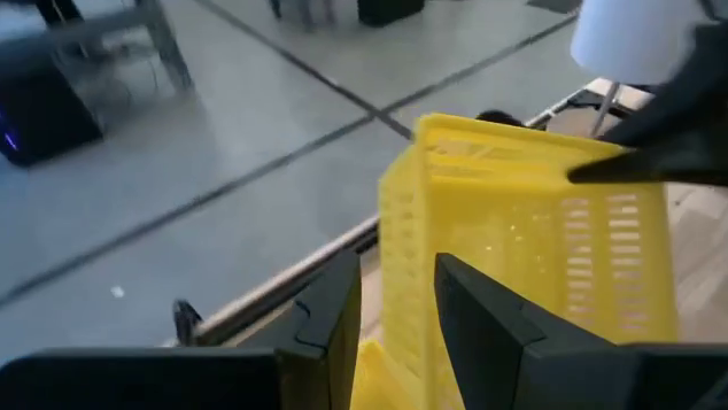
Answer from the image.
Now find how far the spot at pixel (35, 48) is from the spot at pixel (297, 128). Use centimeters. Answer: Close to 141.5 cm.
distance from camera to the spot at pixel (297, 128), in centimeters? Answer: Roughly 242.7 cm from the viewpoint.
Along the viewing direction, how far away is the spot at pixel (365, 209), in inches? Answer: Somewhere near 74.7 in.
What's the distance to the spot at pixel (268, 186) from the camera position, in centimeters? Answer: Maybe 204.8 cm.
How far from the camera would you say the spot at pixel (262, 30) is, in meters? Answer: 3.576 m, roughly.
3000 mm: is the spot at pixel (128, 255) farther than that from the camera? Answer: No.
